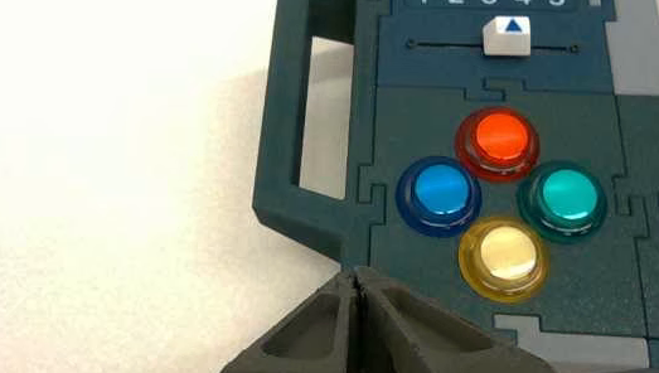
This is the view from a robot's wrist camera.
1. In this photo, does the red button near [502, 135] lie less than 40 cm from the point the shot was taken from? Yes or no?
yes
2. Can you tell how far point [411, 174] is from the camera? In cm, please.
Point [411, 174] sits about 21.4 cm away.
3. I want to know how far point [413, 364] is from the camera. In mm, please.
Approximately 86 mm.
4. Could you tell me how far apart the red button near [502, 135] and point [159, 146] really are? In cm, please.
Straight line: 20.0 cm.
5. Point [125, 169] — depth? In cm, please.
31.8 cm or so.
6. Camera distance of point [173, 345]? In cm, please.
Somewhere near 27.9 cm.
